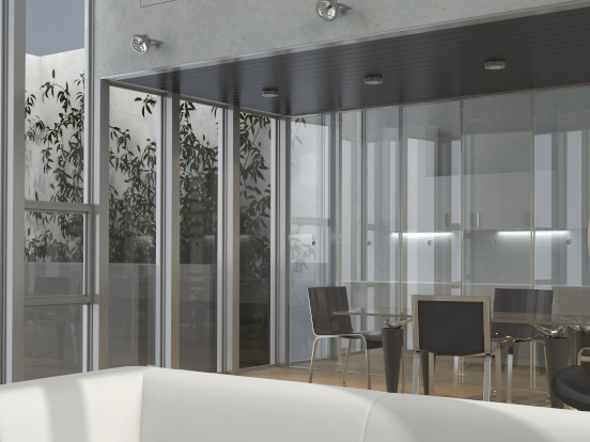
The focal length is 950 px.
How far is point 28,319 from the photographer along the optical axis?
7397 mm

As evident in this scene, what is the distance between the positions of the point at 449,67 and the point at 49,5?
3266 mm

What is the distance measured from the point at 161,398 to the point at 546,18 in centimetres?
375

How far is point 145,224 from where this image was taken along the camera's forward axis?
8541 millimetres

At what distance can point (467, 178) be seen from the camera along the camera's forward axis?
901cm

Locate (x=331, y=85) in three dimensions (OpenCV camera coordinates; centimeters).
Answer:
(32, -119, 843)

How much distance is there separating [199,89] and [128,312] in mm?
2104

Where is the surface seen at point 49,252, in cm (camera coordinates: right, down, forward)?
(-200, 26, 760)

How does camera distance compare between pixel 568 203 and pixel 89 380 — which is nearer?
pixel 89 380

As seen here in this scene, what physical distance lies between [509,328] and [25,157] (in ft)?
13.9

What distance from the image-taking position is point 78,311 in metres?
7.84

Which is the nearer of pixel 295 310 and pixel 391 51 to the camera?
pixel 391 51

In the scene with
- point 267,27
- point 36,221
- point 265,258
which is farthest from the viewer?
point 265,258

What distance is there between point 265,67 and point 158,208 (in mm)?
1859

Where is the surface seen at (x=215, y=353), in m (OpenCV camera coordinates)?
(-0.79, 1.32, 9.34)

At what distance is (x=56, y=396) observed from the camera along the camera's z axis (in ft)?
11.5

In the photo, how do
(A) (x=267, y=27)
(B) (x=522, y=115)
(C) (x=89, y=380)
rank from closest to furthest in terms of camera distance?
(C) (x=89, y=380) < (A) (x=267, y=27) < (B) (x=522, y=115)

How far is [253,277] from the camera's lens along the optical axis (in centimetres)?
988

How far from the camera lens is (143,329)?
849cm

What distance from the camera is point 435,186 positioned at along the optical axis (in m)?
9.22

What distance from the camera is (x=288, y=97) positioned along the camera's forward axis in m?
9.04

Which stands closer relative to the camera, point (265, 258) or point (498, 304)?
point (498, 304)

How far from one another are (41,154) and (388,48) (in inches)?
113
